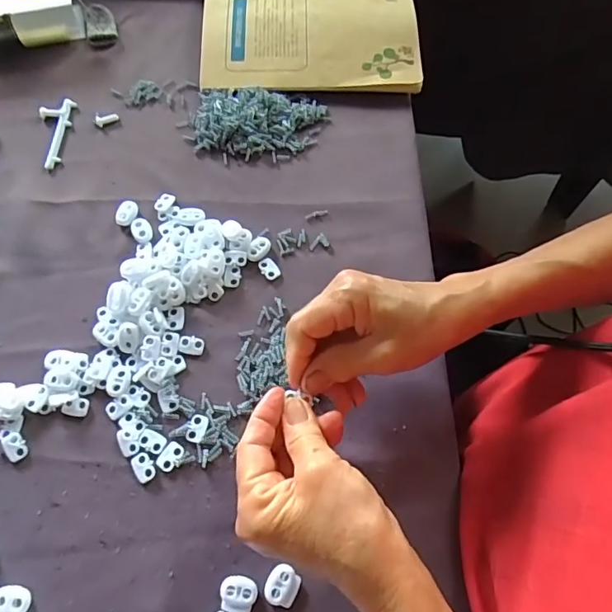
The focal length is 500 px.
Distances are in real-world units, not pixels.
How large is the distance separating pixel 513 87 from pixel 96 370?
1.957 ft

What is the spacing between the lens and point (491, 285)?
0.308m

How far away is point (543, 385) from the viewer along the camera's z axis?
0.327 meters

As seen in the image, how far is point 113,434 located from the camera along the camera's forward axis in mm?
352

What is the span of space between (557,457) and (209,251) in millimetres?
277

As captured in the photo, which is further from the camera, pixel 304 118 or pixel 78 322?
pixel 304 118

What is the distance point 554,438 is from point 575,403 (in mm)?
24

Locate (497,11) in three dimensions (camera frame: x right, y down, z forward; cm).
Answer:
(21.5, -33.0, 53.9)

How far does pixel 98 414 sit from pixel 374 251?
0.241 metres

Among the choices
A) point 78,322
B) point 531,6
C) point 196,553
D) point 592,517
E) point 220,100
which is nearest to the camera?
point 592,517

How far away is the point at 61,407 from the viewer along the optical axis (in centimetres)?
35.7

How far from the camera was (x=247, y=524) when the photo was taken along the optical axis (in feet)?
0.825

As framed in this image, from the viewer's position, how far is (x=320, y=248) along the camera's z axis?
40.6 centimetres

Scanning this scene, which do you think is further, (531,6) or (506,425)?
(531,6)

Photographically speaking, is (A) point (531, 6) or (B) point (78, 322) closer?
(B) point (78, 322)

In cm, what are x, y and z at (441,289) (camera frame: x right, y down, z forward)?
(8.5, -1.1, 31.0)

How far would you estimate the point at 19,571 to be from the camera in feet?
1.059

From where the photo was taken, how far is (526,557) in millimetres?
276

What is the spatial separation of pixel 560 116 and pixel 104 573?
0.716m

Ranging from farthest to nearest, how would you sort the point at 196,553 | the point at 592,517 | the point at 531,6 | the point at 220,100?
the point at 531,6 → the point at 220,100 → the point at 196,553 → the point at 592,517

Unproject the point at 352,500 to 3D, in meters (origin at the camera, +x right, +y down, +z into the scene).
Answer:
(0.023, 0.093, 0.245)

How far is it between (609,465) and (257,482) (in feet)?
0.592

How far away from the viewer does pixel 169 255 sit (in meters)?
0.395
